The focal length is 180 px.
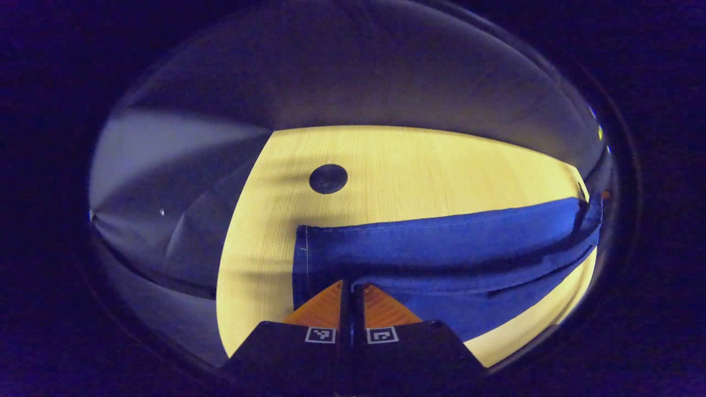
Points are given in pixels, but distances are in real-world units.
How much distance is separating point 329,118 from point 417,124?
14.5 centimetres

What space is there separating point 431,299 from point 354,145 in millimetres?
237

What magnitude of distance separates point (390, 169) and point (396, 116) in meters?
0.109

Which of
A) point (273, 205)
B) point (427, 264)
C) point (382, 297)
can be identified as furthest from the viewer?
point (273, 205)

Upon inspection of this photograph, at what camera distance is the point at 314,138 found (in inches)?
10.27

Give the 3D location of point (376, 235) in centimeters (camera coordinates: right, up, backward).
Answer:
(2.4, -3.8, -17.0)

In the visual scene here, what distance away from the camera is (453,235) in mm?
159

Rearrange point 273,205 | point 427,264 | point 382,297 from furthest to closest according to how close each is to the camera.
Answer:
1. point 273,205
2. point 427,264
3. point 382,297

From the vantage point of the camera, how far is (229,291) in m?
0.147

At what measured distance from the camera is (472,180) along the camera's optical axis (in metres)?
0.199

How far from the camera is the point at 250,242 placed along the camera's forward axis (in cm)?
18.0

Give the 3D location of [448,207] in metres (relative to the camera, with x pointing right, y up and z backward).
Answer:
(0.110, -0.007, -0.182)

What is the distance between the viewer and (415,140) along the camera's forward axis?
0.242m

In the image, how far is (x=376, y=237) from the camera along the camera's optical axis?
16.9cm

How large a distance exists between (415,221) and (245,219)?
20.6 cm

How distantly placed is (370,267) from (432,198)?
0.112 metres

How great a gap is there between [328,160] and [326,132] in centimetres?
7.4

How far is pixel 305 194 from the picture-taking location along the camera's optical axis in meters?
0.207

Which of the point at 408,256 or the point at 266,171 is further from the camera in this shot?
the point at 266,171

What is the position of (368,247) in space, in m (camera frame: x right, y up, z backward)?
(0.015, -0.051, -0.164)

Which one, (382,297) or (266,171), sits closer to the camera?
(382,297)

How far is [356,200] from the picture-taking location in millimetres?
196

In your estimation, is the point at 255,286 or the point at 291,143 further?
the point at 291,143
